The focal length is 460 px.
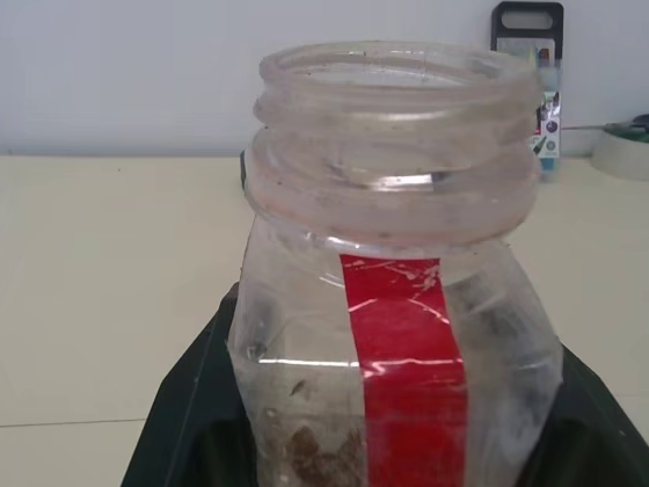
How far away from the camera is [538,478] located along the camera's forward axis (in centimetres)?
6.6

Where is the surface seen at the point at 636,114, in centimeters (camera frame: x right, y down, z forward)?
(42.5, -17.6, 61.3)

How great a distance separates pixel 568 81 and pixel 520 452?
64.0cm

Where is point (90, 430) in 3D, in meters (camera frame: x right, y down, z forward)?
(-0.122, 0.098, 0.236)

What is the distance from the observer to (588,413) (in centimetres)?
6.5

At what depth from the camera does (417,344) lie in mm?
61

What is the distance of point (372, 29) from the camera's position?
51.4 cm

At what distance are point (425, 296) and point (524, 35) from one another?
0.56 metres

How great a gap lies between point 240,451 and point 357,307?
0.03 meters

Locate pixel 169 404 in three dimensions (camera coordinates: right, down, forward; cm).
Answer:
(-2.2, 2.3, 6.4)

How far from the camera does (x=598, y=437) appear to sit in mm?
62

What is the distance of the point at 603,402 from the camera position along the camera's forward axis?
67mm

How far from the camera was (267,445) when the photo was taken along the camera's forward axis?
63 millimetres

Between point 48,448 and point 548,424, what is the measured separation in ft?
0.81

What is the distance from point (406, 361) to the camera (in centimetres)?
6.0

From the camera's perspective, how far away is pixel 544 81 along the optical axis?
0.52m
